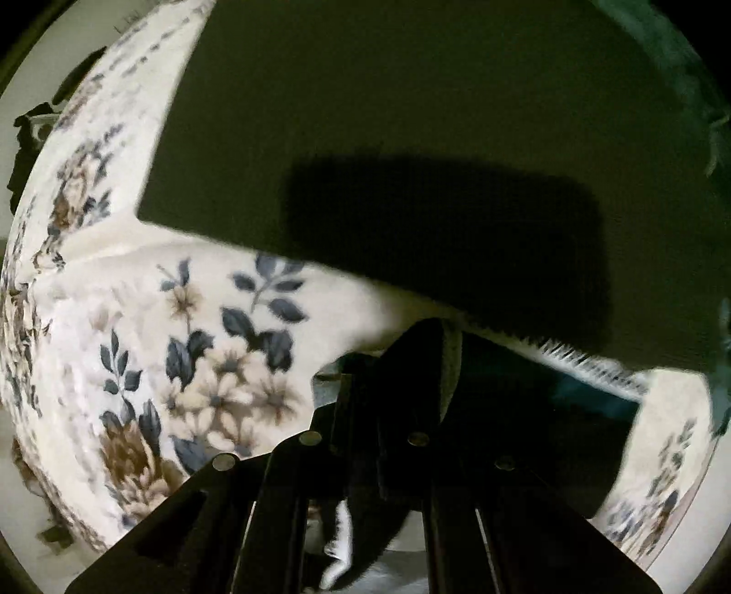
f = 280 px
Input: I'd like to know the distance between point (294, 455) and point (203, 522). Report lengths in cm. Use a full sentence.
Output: Measured point to point, point (294, 455) and point (203, 522) are 3.3 centimetres apart.
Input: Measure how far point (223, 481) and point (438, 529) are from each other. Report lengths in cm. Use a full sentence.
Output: From point (223, 481) to point (438, 529) it is 5.5 centimetres.
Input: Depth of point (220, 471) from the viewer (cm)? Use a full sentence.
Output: Looking through the camera, point (220, 471) is about 6.4 centimetres away.
